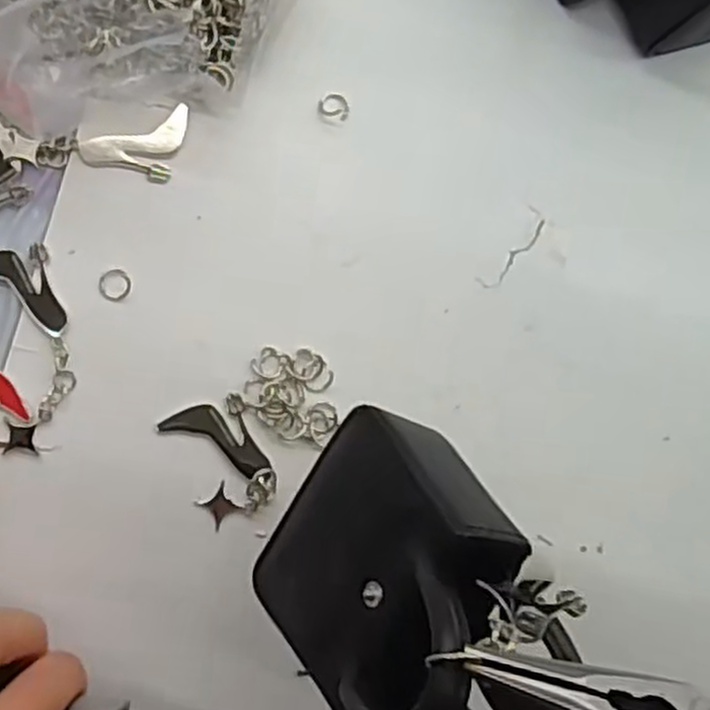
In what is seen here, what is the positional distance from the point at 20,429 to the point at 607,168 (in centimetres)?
27.0

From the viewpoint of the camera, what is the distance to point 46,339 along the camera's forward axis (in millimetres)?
288

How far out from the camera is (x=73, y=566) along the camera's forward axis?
11.26 inches

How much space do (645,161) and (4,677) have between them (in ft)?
1.078

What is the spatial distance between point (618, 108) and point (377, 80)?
0.361 ft

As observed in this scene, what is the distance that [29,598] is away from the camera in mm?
281

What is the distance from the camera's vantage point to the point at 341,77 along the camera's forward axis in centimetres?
32.9

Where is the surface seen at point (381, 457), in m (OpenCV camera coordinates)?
(0.007, 0.030, 0.235)

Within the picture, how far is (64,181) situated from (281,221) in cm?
8.9

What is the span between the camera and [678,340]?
0.356m

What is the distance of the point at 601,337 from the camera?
34.8cm

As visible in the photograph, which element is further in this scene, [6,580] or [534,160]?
[534,160]

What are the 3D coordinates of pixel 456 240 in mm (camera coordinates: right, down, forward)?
(41, -49, 337)

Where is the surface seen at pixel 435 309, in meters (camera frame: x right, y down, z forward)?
(0.032, -0.019, 0.332)

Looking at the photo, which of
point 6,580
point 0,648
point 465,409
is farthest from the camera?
point 465,409

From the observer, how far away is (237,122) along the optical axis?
12.47 inches

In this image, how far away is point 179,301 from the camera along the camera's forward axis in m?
0.305

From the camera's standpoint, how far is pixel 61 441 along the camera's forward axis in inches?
11.33

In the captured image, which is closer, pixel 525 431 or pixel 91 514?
pixel 91 514

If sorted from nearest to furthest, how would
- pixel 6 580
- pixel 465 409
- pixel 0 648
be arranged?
1. pixel 0 648
2. pixel 6 580
3. pixel 465 409

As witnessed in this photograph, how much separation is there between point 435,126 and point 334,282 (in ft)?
0.262

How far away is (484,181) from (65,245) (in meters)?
0.176
